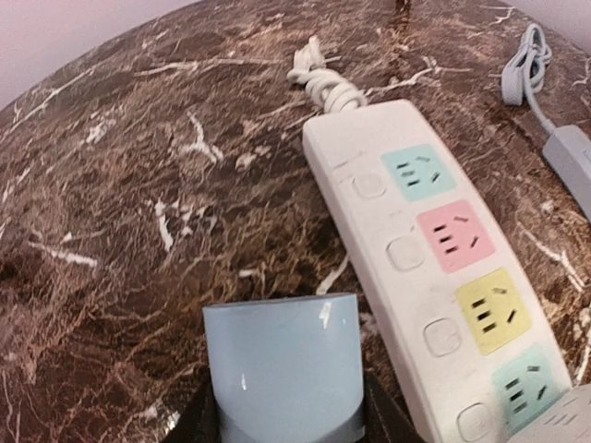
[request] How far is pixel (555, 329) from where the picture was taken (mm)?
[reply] 136 mm
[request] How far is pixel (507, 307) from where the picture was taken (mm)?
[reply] 120 mm
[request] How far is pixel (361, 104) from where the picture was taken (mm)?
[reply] 208 mm
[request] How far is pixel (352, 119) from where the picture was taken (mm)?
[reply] 186 mm
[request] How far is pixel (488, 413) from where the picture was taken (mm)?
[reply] 98 mm
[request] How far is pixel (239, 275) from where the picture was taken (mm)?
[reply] 172 mm
